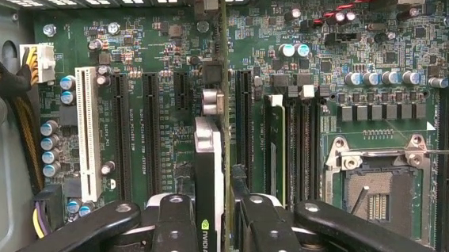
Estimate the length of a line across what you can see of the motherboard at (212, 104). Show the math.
Actual size: about 27.6 cm
Edges: (40, 96), (440, 115)
Size in pixels = sqrt((440 - 40)^2 + (115 - 96)^2) = 400 px
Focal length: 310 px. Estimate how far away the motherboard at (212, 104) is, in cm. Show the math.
Distance from the camera = focal length * actual size / size in pixels = 310 * 27.6 / 400 = 21.4 cm
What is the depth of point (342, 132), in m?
0.21
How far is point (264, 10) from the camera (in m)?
0.21
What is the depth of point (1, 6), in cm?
17.7
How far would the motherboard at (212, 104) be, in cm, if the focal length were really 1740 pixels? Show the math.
Distance from the camera = focal length * actual size / size in pixels = 1740 * 27.6 / 400 = 120.1 cm
